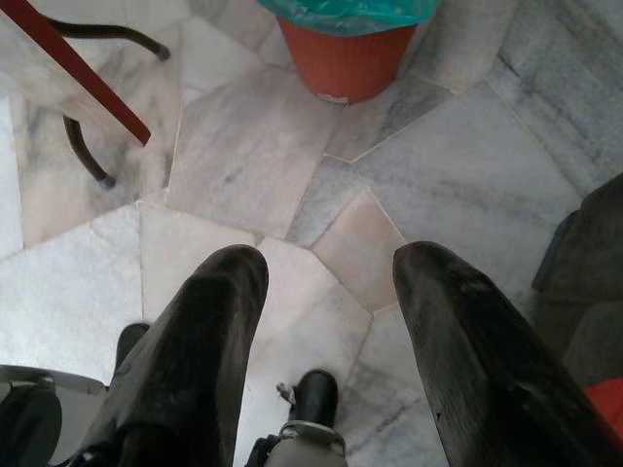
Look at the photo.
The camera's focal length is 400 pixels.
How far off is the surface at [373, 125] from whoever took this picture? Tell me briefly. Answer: I'd estimate 27.2 inches.
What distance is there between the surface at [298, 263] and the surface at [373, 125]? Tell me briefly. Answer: Around 10.8 inches, point to point.
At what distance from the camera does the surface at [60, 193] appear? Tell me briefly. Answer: The camera is 28.2 inches from the surface at [60, 193].
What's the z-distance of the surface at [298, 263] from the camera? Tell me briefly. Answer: Estimated at 26.2 inches.
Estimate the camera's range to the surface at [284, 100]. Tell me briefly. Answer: That's 27.9 inches.
